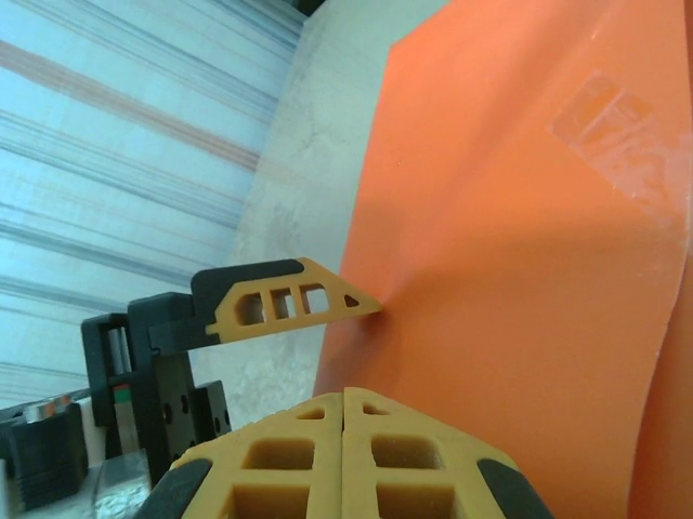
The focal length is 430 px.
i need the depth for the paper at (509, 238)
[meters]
0.129 m
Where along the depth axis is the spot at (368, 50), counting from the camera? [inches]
17.6 in
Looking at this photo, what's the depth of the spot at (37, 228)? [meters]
0.595 m
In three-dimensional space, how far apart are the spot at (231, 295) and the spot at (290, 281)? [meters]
0.022 m
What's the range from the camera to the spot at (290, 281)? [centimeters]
15.4 cm
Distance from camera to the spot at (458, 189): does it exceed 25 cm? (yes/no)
No
